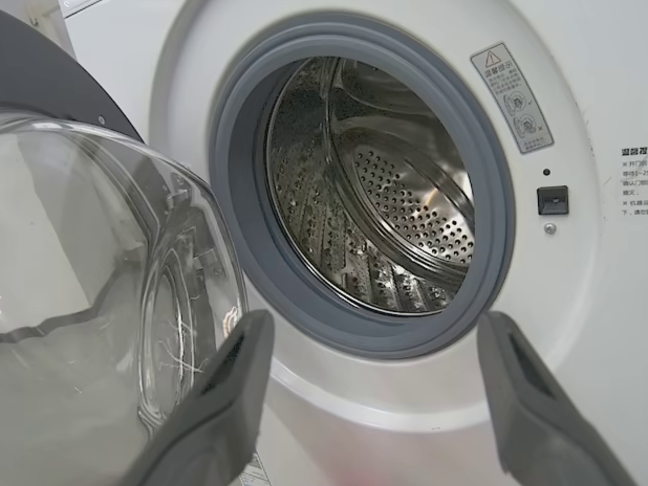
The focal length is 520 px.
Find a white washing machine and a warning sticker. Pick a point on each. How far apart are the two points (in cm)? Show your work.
White washing machine: pixel (398, 40), depth ≈ 38.9 cm
Warning sticker: pixel (492, 61), depth ≈ 36.2 cm
Gap across the image ≈ 6.9 cm
Depth gap = 38.9 - 36.2 = 2.7 cm
Straight-line distance = √(gap across the image² + depth gap²) = √(6.9² + 2.7²) = 7.4 cm
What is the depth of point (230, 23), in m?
0.461
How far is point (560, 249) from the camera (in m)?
0.393
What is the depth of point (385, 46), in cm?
39.6
